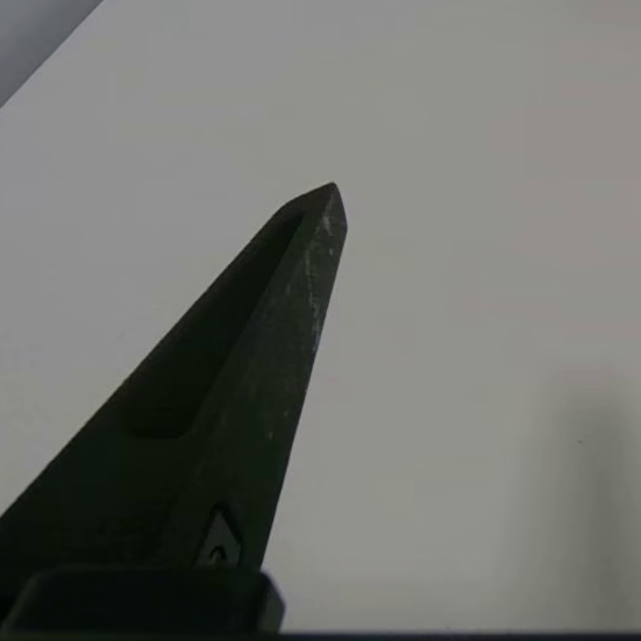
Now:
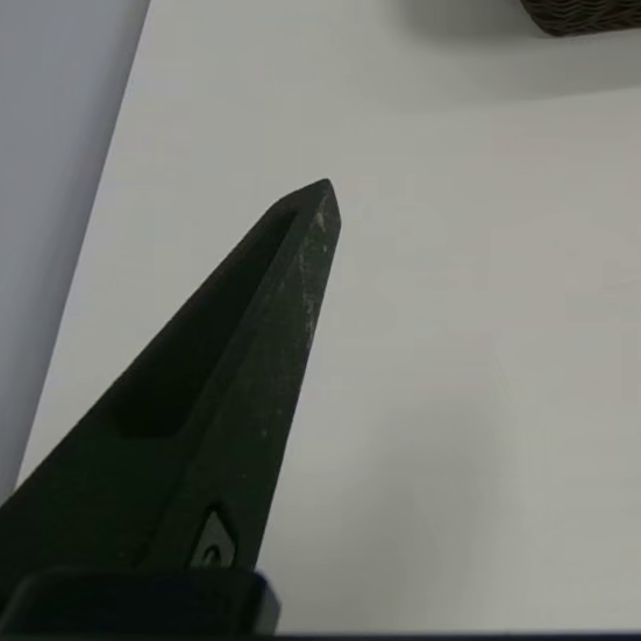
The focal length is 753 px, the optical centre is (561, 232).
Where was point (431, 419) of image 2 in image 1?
[459, 156]
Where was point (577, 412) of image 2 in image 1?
[631, 172]
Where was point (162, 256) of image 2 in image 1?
[200, 5]
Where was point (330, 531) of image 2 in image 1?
hidden
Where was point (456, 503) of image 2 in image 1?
[473, 227]
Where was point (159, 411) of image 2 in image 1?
on the gripper
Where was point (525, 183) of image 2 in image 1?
[599, 1]
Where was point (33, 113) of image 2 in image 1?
out of view
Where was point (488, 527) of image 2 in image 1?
[507, 252]
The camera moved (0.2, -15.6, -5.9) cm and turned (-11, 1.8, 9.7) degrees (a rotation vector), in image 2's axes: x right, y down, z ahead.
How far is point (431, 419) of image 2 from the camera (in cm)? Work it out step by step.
Match in image 1: (459, 156)
Lens distortion: small
Corrected for the turn = (459, 156) rotated by (11, -1.8, -9.7) degrees = (406, 27)
Shift in y = 27 - 419 = -392 px
Pixels from centre = 27 - 232 = -205 px
Depth = (focal length × move down - pixels from centre × move ahead) / shift = (753 × (-15.6) - (-205) × (-5.9)) / (-392) = (-11746.8 - 1209.5) / (-392) = -12956.3 / (-392) = 33.1 cm
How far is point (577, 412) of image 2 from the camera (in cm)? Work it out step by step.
Match in image 1: (631, 172)
Lens distortion: small
Corrected for the turn = (631, 172) rotated by (11, -1.8, -9.7) degrees = (585, 14)
Shift in y = 14 - 412 = -398 px
Pixels from centre = 14 - 232 = -218 px
Depth = (focal length × move down - pixels from centre × move ahead) / shift = (753 × (-15.6) - (-218) × (-5.9)) / (-398) = (-11746.8 - 1286.2) / (-398) = -13033 / (-398) = 32.7 cm
